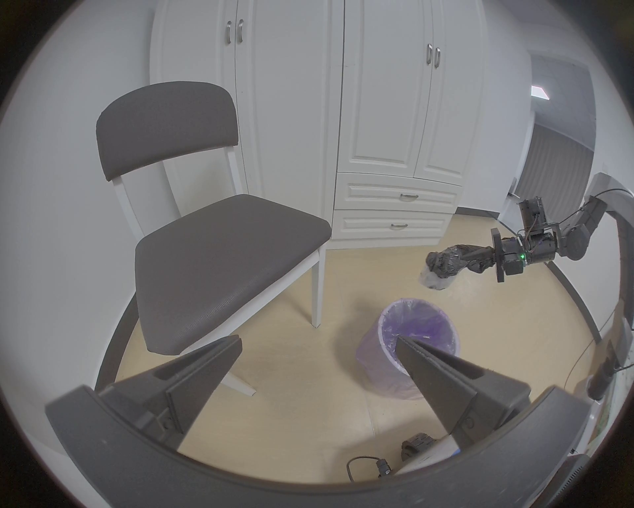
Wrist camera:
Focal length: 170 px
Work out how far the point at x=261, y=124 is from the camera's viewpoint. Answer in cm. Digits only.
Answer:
55.0
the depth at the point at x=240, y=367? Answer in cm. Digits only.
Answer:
49.3
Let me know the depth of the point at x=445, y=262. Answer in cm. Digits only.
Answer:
32.7
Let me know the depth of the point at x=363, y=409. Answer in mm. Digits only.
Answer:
403
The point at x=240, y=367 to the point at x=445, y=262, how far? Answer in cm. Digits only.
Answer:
68.2
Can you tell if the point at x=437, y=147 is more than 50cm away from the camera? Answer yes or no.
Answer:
Yes
